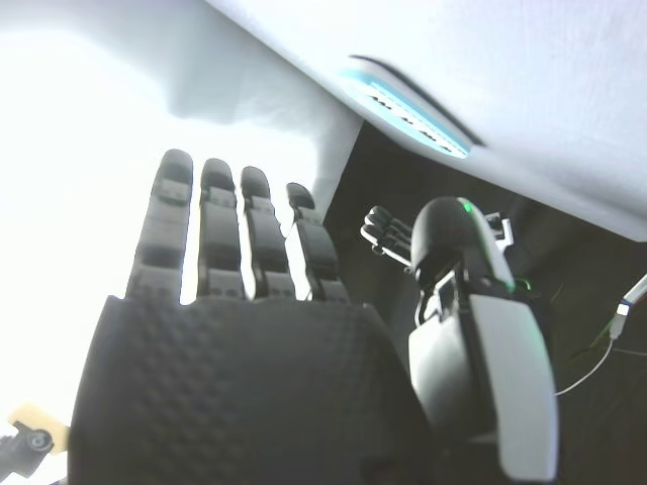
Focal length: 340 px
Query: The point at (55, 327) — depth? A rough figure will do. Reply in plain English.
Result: The scene depth at the point at (55, 327) is 53 centimetres.
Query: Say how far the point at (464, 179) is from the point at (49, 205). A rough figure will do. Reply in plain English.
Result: The point at (49, 205) lies at a distance from the point at (464, 179) of about 87 centimetres.
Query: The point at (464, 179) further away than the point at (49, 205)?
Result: Yes
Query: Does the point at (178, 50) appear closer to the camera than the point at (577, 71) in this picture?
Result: No
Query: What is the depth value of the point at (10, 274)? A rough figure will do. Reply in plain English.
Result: The depth of the point at (10, 274) is 45 centimetres.
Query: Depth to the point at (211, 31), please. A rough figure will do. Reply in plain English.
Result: The camera sees the point at (211, 31) at a depth of 49 centimetres.
